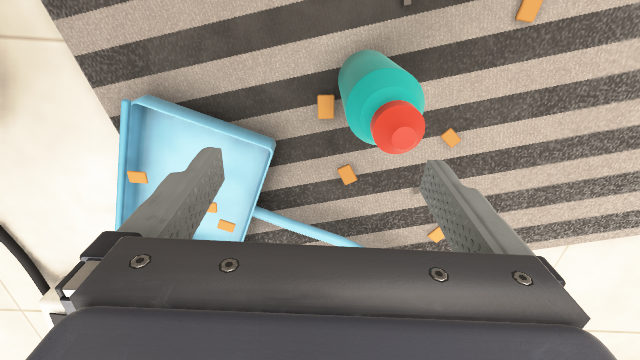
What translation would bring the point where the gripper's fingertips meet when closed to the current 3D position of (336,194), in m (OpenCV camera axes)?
(0.022, 0.027, 0.268)

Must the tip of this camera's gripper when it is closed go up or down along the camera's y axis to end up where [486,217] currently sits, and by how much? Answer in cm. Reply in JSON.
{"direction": "down", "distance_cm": 2.0}

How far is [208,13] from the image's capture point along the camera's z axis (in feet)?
1.035

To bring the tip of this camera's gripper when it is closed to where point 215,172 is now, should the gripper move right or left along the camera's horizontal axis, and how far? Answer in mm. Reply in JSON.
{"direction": "left", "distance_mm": 55}

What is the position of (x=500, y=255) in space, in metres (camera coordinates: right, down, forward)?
(0.048, 0.020, 0.078)

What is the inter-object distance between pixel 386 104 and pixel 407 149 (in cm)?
3.4

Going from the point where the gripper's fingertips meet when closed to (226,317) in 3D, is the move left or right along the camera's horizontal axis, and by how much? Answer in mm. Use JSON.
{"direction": "left", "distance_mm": 21}

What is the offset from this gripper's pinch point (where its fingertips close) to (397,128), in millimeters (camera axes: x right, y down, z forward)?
(47, -27, 24)

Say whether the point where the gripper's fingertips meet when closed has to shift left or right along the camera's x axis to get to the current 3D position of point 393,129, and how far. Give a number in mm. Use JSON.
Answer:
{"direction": "right", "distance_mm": 45}

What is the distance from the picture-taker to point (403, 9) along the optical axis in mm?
314

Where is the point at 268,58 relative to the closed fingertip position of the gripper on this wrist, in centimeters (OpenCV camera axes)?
(-6.2, -13.4, 17.5)

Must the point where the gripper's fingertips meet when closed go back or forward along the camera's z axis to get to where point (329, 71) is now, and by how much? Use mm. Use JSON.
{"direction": "forward", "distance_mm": 182}

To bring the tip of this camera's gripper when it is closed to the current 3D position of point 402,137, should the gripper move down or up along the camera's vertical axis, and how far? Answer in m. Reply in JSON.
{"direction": "up", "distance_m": 0.022}

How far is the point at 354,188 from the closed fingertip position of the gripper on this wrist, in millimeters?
268

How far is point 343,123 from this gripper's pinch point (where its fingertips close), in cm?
22.6

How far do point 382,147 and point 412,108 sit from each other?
32mm

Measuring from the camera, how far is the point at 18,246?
0.491m

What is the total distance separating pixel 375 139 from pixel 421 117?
3.3 cm

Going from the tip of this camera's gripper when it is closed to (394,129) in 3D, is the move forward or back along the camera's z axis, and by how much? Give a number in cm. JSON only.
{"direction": "forward", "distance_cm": 2.5}

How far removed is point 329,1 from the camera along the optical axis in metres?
0.310
